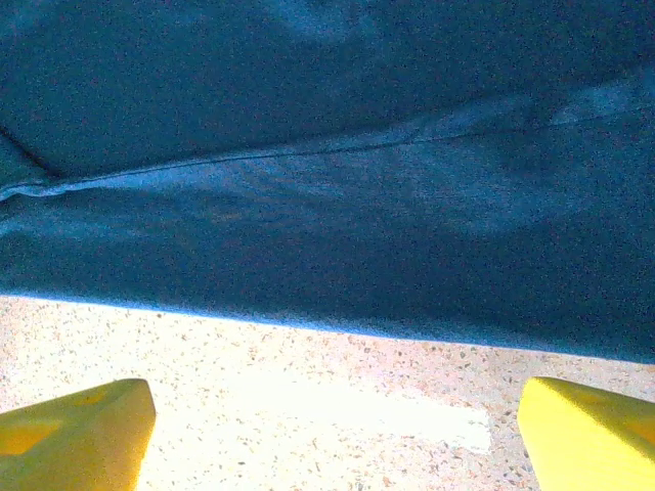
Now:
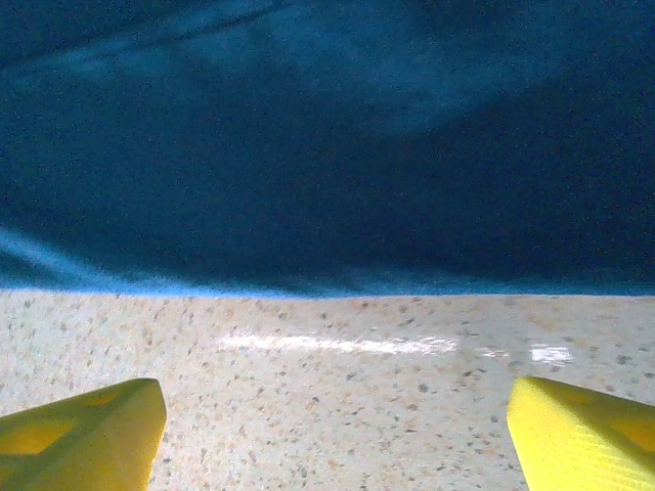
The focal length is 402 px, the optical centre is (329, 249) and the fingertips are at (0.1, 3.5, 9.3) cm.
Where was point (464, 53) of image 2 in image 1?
[526, 187]
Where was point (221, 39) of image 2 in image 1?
[362, 156]
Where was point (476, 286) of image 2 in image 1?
[524, 342]
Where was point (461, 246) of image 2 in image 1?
[515, 312]
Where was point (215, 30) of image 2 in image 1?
[358, 150]
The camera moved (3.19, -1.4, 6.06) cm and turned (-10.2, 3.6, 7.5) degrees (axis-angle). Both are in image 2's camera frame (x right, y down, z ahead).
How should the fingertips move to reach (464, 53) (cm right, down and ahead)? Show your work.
In image 1: (526, 187)
Lens distortion: small
Corrected for the turn = (526, 187) rotated by (10.2, -3.6, -7.5) degrees = (490, 89)
Disparity in y = 89 − 53 = 36 px
Pixels from centre = 89 − 249 = -160 px
Depth = (focal length × move down − pixels from centre × move ahead) / disparity = (402 × (-1.4) − (-160) × 6.06) / 36 = (-562.8 − (-969.6)) / 36 = 406.8 / 36 = 11.3 cm
Right of the camera = (x − centre x) × depth / focal length = (464 − 329) × 11.3 / 402 = 3.8 cm
Down from the camera = (y − centre y) × depth / focal length = (53 − 249) × 11.3 / 402 = -5.5 cm
Offset = (right, down, depth) − fingertips = (3.8, -5.5, 11.3) − (0.1, 3.5, 9.3) = (3.7, -9.0, 2.0) cm
Between the fingers? no
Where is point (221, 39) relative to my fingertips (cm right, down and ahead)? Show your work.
In image 1: (362, 156)
Lens distortion: small
Corrected for the turn = (362, 156) rotated by (10.2, -3.6, -7.5) degrees = (320, 75)
Disparity in x = 320 − 221 = 99 px
Pixels from centre = 320 − 329 = -9 px
Depth = (focal length × move right − pixels from centre × move ahead) / disparity = (402 × 3.19 − (-9) × 6.06) / 99 = (1282.38 − (-54.54)) / 99 = 1336.92 / 99 = 13.5 cm
Right of the camera = (x − centre x) × depth / focal length = (221 − 329) × 13.5 / 402 = -3.6 cm
Down from the camera = (y − centre y) × depth / focal length = (39 − 249) × 13.5 / 402 = -7.1 cm
Offset = (right, down, depth) − fingertips = (-3.6, -7.1, 13.5) − (0.1, 3.5, 9.3) = (-3.7, -10.6, 4.2) cm
Between the fingers? no
